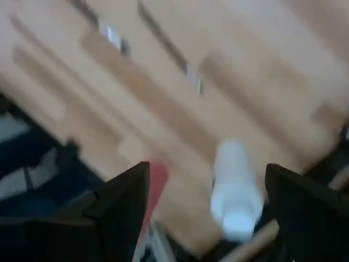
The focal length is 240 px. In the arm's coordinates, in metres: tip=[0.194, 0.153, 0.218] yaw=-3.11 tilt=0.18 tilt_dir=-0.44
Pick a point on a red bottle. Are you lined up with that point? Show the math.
Red bottle: pixel (157, 185)
Spot straight below the gripper: (220, 100)
Error right in the picture ≈ -0.080 m
Error up in the picture ≈ -0.110 m
Picture right, in the arm's axes = (cos(yaw), sin(yaw)) = (cos(-3.11), sin(-3.11)) = (-1.000, -0.032)
Picture up, in the arm's axes = (-sin(yaw), cos(yaw)) = (0.032, -1.000)
Move = error right × picture right + error up × picture up = -0.080 × (-1.000, -0.032) + (-0.110) × (0.032, -1.000) = (0.076, 0.113) m
Target = tip + move = (0.194, 0.153) + (0.076, 0.113) = (0.270, 0.266) m
Length of the move = √(0.076² + 0.113²) = 0.136 m
Lined up (within 0.02 m)? 0.136 ≥ 0.02, so no
